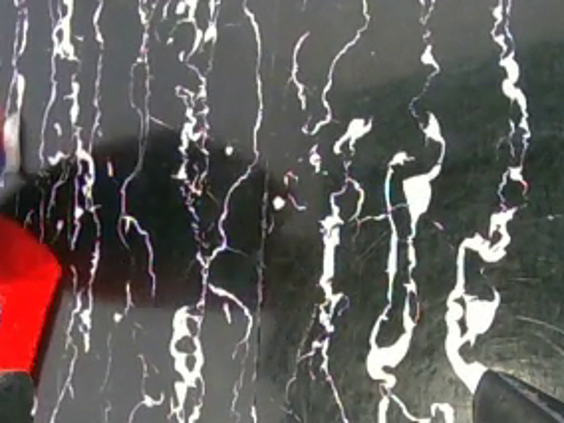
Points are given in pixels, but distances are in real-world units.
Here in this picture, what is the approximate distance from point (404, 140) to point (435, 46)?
0.04m

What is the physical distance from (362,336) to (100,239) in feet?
0.67

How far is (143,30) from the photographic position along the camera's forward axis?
495 millimetres

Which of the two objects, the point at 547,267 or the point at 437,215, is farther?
the point at 437,215

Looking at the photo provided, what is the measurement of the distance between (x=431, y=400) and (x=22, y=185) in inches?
13.82

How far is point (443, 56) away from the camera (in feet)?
1.17

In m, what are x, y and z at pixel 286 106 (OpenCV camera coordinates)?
(0.002, -0.053, 0.410)

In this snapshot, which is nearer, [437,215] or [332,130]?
[437,215]

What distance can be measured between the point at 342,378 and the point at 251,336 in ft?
0.20

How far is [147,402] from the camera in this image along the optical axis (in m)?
0.44

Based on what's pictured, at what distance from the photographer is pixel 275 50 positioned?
421mm

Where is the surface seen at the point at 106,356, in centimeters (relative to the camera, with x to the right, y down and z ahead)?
(-10.8, 8.9, 47.0)

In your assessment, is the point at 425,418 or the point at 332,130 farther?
the point at 332,130

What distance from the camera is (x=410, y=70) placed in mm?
366

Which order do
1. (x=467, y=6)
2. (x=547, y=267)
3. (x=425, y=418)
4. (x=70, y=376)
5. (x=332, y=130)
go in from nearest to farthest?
1. (x=547, y=267)
2. (x=425, y=418)
3. (x=467, y=6)
4. (x=332, y=130)
5. (x=70, y=376)

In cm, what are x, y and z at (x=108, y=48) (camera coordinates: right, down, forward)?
(-11.4, -10.5, 51.5)

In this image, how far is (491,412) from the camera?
13.9 centimetres

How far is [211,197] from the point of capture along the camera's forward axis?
1.421 ft

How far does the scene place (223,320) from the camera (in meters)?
0.41

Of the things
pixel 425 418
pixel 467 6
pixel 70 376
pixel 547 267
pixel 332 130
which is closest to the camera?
pixel 547 267

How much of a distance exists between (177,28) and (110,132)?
0.08 metres

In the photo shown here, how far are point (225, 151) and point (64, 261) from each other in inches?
6.01

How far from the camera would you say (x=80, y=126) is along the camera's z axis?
0.52 meters
